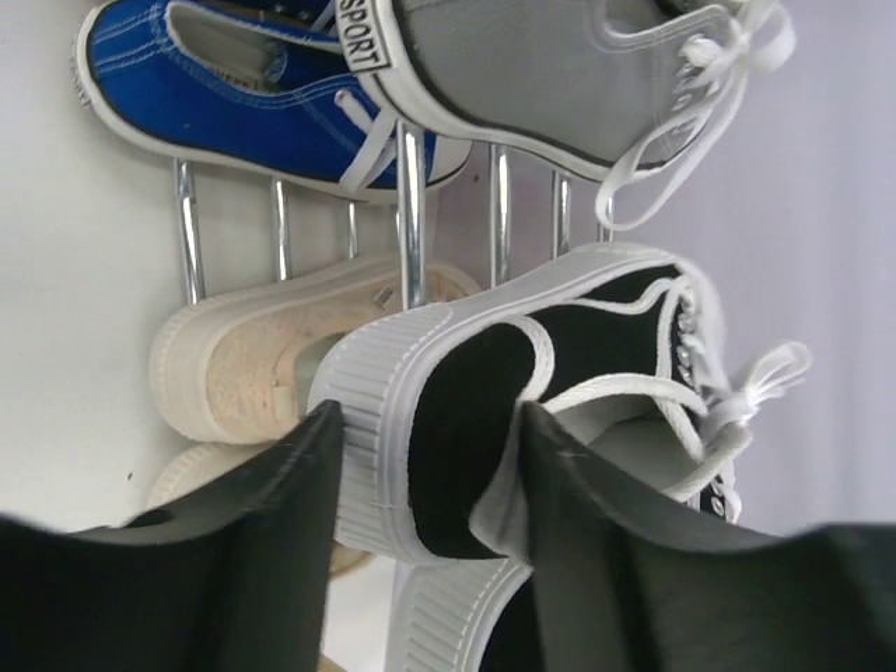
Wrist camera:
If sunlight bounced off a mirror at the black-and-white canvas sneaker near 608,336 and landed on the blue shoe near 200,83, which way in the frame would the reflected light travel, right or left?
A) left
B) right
A
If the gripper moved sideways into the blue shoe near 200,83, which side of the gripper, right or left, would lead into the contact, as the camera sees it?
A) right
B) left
B
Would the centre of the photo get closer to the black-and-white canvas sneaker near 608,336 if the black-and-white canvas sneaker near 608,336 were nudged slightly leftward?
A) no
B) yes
B
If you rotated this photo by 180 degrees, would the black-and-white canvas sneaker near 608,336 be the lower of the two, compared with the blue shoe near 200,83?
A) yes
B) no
B
